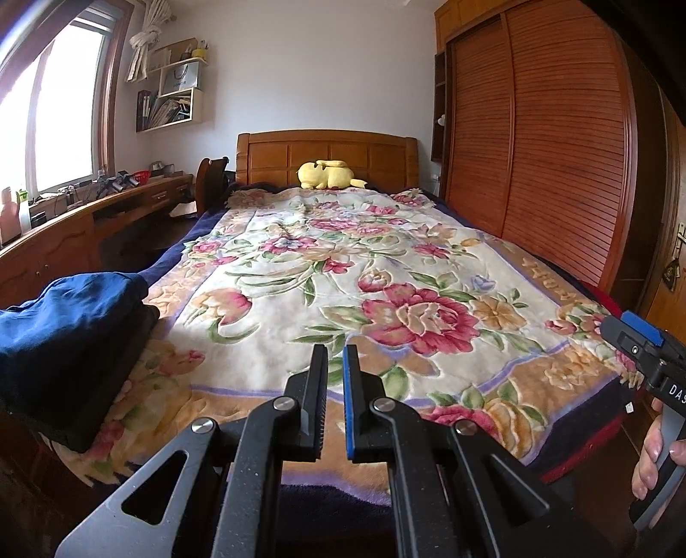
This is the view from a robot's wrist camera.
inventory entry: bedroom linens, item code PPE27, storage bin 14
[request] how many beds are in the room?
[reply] there is one bed.
[request] camera distance: the floral blanket at (343, 266) less than the yellow plush toy at (327, 173)? True or false?
[reply] true
[request] What's the camera's distance to the slatted wooden wardrobe at (535, 150) (meters)?
[reply] about 0.78 meters
[request] Along the viewing direction, how far away is the spot at (210, 213) (meters)?
[reply] about 1.26 meters
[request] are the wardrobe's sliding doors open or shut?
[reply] the wardrobe doors are shut.
[request] How much is the distance from the spot at (314, 146) to the spot at (315, 214) (meters)?
[reply] about 0.83 meters
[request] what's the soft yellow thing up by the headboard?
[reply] it's a yellow plush toy.
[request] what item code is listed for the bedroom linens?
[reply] the item code is PPE27.
